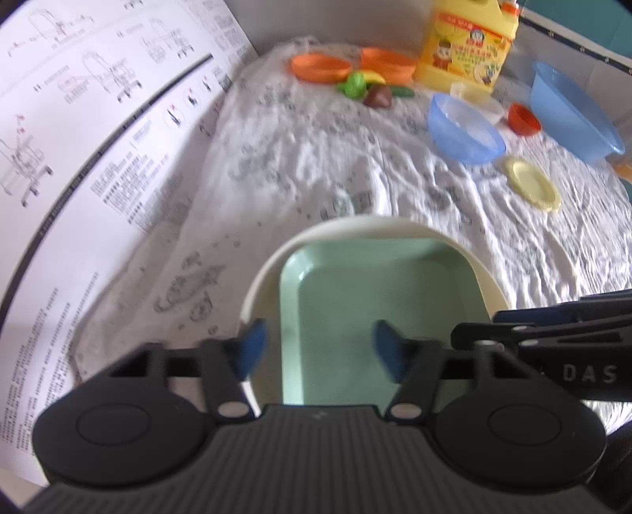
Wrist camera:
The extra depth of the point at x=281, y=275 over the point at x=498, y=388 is 12.5 centimeters.
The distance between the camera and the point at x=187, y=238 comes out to 22.8 centimeters.
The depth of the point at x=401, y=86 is 37.7 centimeters.
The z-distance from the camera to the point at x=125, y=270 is 21.8 centimeters.
